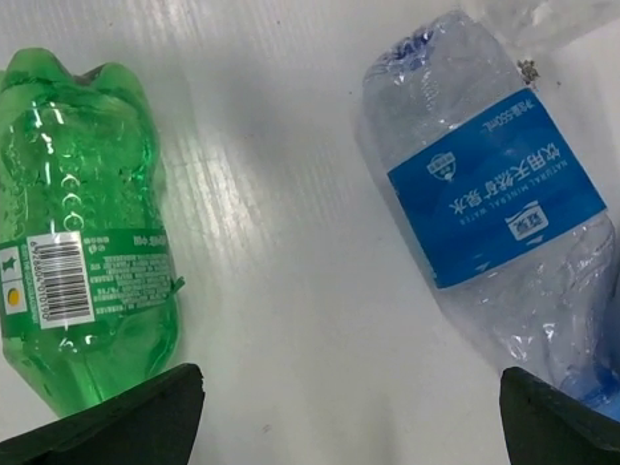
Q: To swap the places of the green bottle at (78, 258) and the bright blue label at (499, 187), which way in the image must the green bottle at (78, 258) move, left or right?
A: right
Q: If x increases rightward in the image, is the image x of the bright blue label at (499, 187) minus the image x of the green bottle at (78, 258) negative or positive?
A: positive
